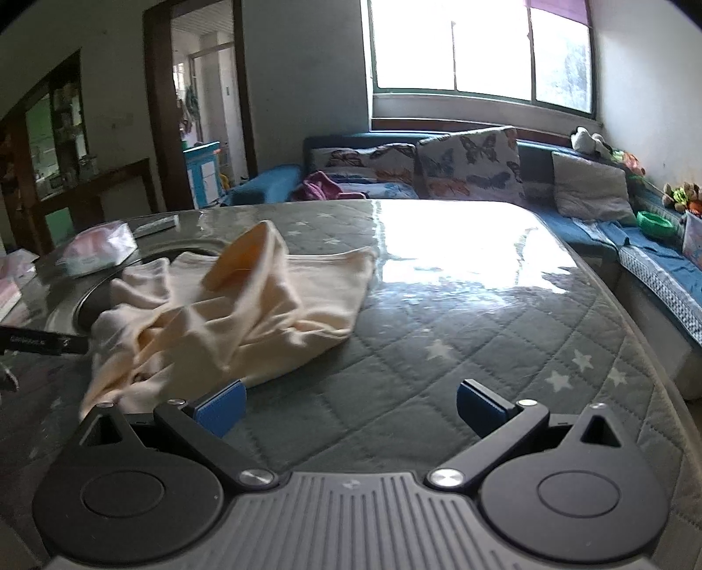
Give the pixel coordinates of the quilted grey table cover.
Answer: (x=461, y=350)
